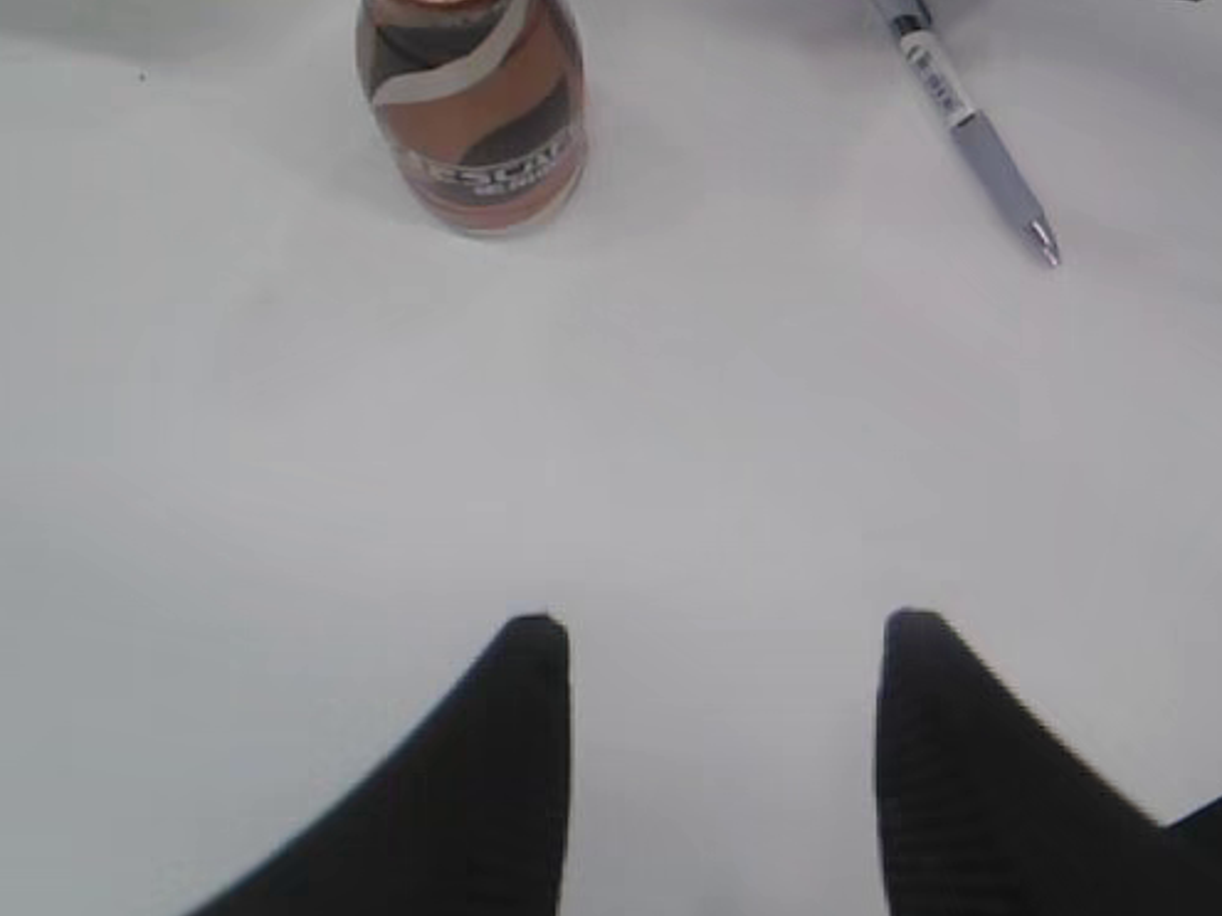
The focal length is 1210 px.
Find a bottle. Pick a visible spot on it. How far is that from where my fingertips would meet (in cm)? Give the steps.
Where the fingertips would meet: at (728, 701), depth: about 12.0 cm
Bottle: at (470, 58), depth: about 27.8 cm
Ahead = object depth - fingertip depth = 27.8 - 12.0 = 15.8 cm
Right of the fingertips: about -5.6 cm
Down from the fingertips: about -10.6 cm
Total distance = sqrt(ahead^2 + right^2 + down^2) = sqrt(15.8^2 + (-5.6)^2 + (-10.6)^2) = 19.8 cm
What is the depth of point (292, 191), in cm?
38.0
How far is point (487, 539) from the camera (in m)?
0.368
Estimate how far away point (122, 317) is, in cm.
36.9
